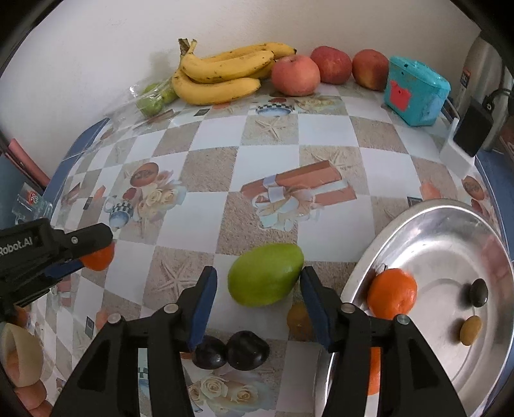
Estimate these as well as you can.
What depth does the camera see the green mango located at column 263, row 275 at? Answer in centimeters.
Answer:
Approximately 11.5 centimeters
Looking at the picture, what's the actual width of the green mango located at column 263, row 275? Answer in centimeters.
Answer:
Approximately 5.0 centimeters
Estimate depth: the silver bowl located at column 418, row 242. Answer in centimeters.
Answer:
Approximately 12.1 centimeters
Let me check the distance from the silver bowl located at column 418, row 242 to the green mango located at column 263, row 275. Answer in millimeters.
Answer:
Approximately 130 millimeters
